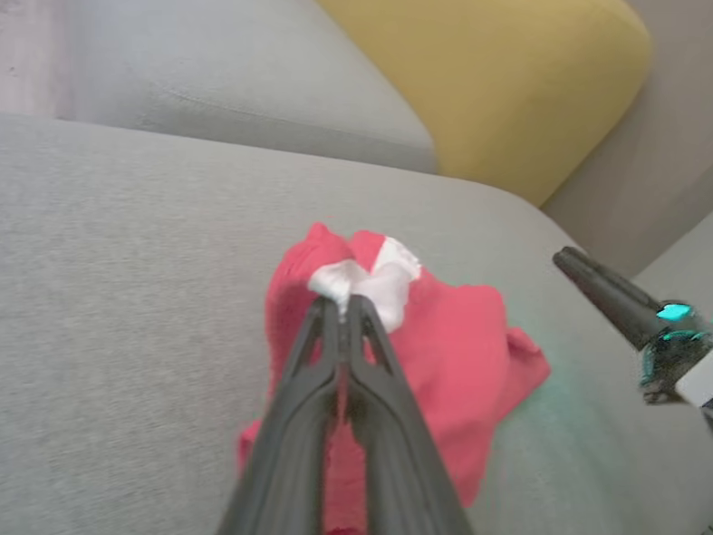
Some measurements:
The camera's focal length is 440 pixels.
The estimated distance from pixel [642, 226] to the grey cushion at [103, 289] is 1.008 m.
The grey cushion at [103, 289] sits 0.253 m from the camera.
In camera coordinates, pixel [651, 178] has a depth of 0.906 m.
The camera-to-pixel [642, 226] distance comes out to 0.930 m.
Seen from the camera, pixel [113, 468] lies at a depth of 0.196 m.
